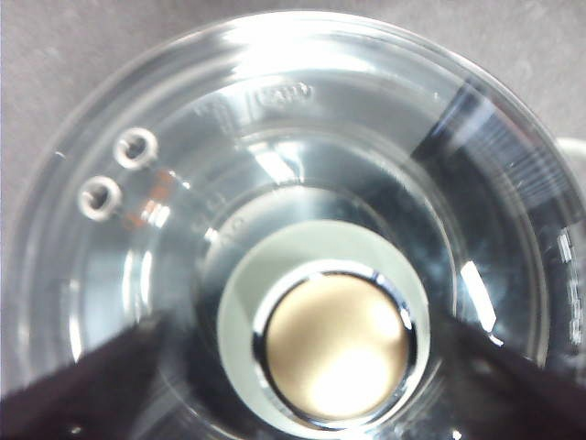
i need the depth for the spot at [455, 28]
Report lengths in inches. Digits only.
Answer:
12.7
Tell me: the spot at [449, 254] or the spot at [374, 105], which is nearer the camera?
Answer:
spot at [374, 105]
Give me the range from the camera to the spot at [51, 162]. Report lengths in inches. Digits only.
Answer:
6.4
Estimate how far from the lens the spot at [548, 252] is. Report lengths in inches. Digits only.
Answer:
7.2
